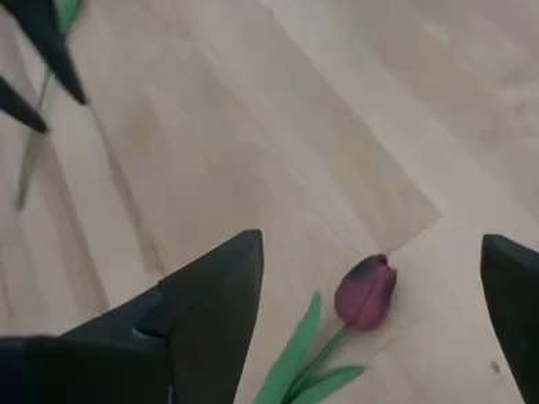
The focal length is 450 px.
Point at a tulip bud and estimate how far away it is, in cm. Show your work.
Pixel: (363, 297)
Edge pixels: (342, 320), (394, 268)
Apparent size = sqrt((394 - 342)^2 + (320 - 268)^2) = 74 px
Actual size: about 4.4 cm
Distance from the camera = focal length * actual size / apparent size = 450 * 4.4 / 74 = 26.8 cm
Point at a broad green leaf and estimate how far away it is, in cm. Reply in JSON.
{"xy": [286, 367], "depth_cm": 26.6}
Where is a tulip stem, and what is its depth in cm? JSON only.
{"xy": [332, 346], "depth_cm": 28.3}
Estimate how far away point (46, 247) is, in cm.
35.8
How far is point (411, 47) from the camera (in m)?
0.379
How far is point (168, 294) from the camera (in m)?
0.070
